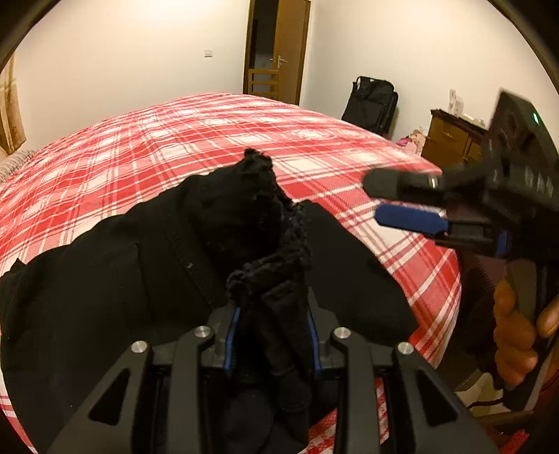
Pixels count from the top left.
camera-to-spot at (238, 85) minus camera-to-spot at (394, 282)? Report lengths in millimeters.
1832
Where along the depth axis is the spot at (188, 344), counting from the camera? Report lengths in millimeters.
65
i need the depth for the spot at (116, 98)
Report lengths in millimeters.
1213
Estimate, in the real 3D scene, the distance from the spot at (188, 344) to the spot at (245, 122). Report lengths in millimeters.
597
